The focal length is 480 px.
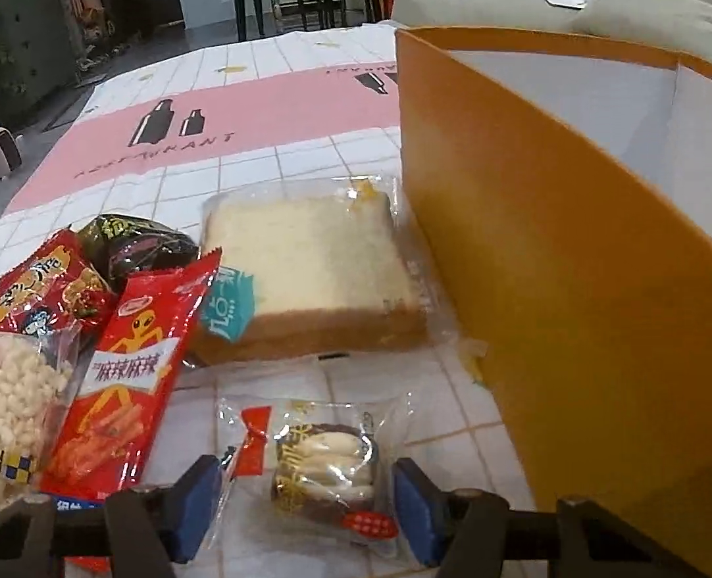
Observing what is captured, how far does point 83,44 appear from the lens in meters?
3.651

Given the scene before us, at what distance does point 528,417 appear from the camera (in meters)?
0.149

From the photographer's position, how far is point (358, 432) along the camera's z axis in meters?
0.130

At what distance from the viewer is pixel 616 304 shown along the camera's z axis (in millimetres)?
96

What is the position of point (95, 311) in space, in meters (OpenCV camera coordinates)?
(-0.118, 0.008, 0.203)

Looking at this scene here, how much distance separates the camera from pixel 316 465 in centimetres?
12.2

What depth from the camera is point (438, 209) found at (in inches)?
8.83

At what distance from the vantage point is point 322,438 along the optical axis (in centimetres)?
12.7

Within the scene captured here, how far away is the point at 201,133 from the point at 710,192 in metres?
0.437

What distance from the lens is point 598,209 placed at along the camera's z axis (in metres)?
0.098

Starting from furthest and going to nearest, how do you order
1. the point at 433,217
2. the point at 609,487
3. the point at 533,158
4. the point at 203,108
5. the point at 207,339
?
the point at 203,108, the point at 433,217, the point at 207,339, the point at 533,158, the point at 609,487

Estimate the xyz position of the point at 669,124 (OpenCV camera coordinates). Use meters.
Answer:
(0.220, -0.121, 0.282)

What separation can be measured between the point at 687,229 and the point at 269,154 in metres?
0.351

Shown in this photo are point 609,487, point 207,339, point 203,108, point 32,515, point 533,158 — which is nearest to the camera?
point 32,515

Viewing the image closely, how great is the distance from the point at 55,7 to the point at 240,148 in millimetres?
3794

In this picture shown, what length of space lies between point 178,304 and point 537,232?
0.432 ft

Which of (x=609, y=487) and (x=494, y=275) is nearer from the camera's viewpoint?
(x=609, y=487)

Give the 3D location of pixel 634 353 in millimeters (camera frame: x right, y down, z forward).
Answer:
(58, 11, 91)

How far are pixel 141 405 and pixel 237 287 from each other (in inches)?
2.65

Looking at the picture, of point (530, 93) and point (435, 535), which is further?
point (530, 93)

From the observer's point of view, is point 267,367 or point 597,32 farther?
point 597,32

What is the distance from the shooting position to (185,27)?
450.1cm

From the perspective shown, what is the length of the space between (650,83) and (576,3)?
1.004 metres
